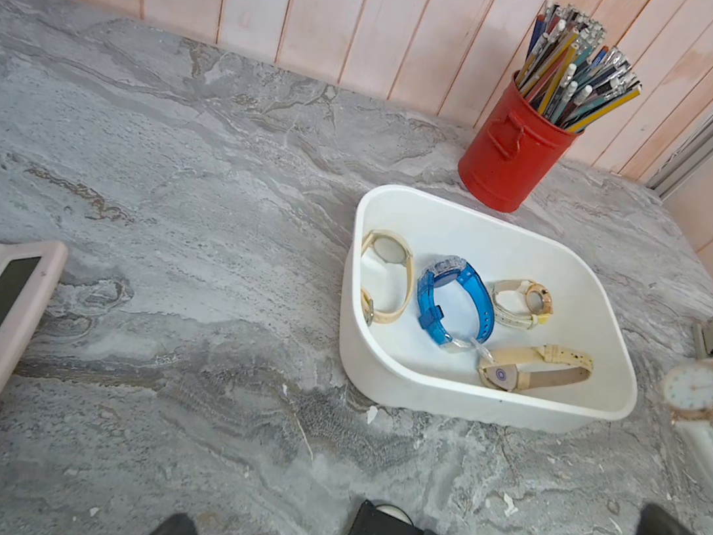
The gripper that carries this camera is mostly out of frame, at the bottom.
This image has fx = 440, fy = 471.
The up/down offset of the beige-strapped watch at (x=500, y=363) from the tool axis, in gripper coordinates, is 13 centimetres down.
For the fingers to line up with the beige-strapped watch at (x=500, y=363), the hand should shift 7 centimetres right.
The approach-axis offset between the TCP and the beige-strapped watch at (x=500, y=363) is 22 centimetres.
